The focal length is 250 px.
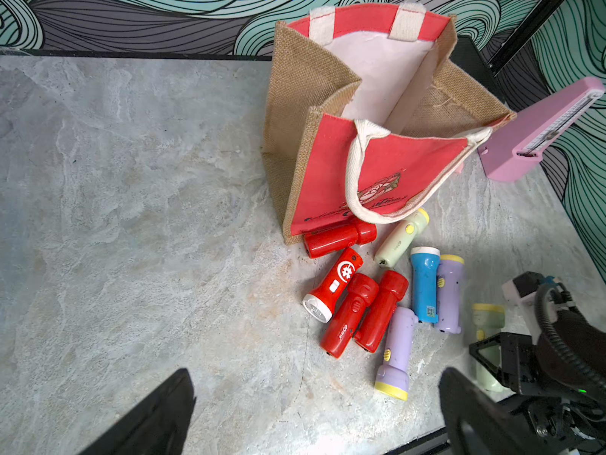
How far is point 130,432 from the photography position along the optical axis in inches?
2.62

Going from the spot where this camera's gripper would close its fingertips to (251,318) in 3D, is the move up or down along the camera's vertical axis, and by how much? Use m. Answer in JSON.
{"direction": "down", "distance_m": 0.076}

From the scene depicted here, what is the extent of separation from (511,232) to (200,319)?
62.5cm

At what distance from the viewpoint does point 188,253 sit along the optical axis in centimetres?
40.1

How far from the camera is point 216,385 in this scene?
0.348 metres

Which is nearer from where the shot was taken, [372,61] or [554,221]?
[372,61]

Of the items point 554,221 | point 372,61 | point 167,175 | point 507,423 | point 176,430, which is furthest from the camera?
point 554,221

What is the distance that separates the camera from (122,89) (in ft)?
1.578

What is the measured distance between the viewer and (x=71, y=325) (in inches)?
13.63

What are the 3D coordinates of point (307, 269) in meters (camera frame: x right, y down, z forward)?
(0.008, 0.065, 0.423)

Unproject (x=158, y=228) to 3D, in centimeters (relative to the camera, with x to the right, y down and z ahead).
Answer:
(-22.3, 0.1, 40.7)

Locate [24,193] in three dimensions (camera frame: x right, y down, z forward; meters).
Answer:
(-0.409, -0.046, 0.394)

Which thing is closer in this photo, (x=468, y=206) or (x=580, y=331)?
(x=580, y=331)

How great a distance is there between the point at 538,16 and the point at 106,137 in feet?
3.332

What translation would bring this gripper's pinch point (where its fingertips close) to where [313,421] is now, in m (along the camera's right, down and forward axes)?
(0.011, 0.201, 0.256)

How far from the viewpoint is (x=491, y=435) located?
6.4 centimetres

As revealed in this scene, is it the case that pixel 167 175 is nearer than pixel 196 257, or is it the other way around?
pixel 196 257

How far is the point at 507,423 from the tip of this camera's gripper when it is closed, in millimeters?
58

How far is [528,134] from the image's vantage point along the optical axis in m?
0.491

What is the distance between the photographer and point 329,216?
0.420 meters

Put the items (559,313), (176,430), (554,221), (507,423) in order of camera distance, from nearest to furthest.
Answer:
(507,423) < (176,430) < (559,313) < (554,221)

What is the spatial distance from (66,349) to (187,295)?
149 mm

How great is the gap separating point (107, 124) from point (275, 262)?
36.3cm

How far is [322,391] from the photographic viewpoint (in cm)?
36.5

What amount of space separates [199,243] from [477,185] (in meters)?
0.584

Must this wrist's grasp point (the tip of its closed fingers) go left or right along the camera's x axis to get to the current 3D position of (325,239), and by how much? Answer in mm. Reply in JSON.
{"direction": "right", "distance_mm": 33}

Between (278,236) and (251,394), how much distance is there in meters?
0.218
